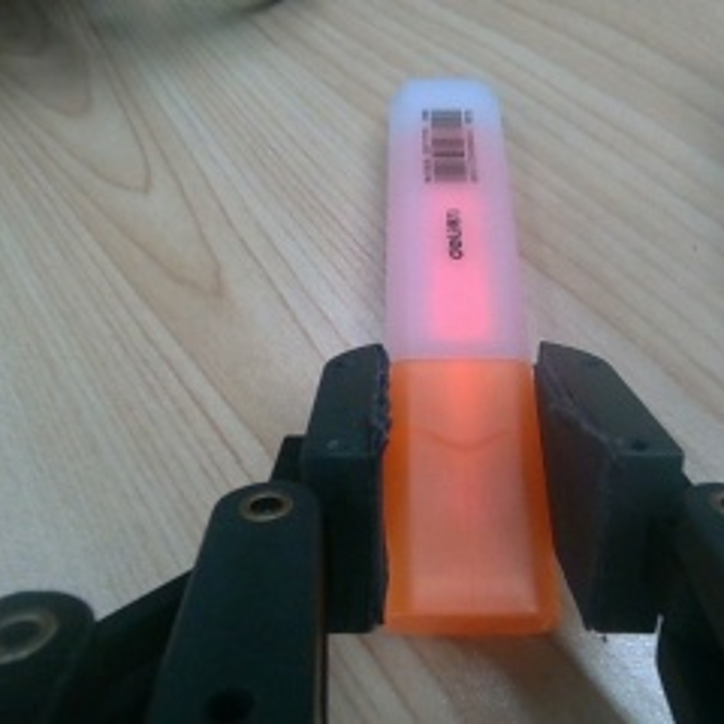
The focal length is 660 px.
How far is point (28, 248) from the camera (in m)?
0.150
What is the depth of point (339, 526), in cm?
7.5
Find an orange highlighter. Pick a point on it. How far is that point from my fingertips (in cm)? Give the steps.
Where the fingertips would meet: pixel (458, 399), depth ≈ 11.2 cm
Orange highlighter: pixel (466, 505), depth ≈ 8.5 cm
Ahead = object depth - fingertip depth = 8.5 - 11.2 = -2.7 cm
Right of the fingertips ≈ -0.1 cm
Down from the fingertips ≈ 1.2 cm
Straight-line distance = sqrt(ahead^2 + right^2 + down^2) = sqrt((-2.7)^2 + (-0.1)^2 + 1.2^2) = 3.0 cm
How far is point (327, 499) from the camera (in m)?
0.074
